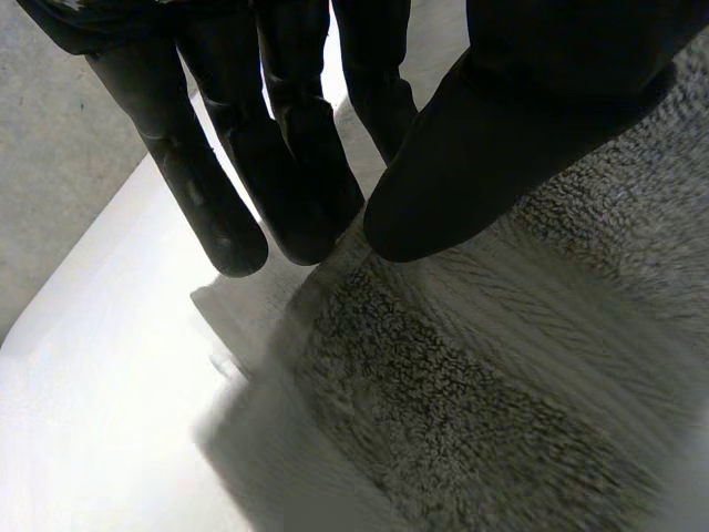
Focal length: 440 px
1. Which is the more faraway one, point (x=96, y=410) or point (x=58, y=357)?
point (x=58, y=357)
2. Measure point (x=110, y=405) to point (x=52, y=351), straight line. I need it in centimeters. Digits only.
19.0
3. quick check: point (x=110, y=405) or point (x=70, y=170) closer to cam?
point (x=110, y=405)
